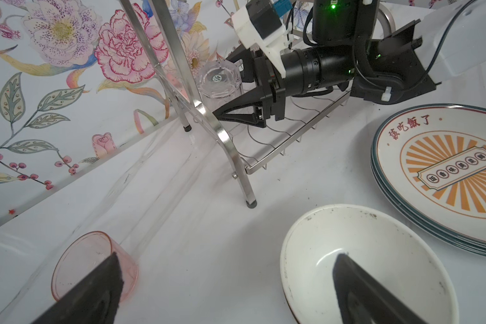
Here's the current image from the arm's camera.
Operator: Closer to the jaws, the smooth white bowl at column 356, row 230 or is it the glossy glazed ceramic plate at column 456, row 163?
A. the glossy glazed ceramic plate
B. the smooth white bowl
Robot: B. the smooth white bowl
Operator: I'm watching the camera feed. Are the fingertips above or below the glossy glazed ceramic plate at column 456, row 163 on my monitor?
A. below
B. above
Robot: A. below
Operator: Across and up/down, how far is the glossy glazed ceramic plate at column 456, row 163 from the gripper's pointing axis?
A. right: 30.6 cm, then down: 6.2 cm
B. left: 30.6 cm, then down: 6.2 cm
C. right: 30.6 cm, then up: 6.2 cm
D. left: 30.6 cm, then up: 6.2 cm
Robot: A. right: 30.6 cm, then down: 6.2 cm
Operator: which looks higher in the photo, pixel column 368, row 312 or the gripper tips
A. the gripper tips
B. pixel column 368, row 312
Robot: A. the gripper tips
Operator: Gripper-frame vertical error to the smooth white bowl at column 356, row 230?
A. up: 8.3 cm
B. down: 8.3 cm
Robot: B. down: 8.3 cm
